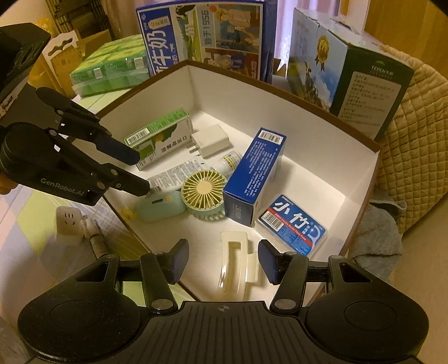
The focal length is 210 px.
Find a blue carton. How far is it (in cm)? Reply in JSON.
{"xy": [252, 174], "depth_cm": 24.3}
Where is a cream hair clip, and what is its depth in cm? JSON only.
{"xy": [237, 263], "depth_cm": 25.1}
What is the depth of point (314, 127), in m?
0.250
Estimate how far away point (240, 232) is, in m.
0.266
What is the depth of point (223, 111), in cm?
35.7
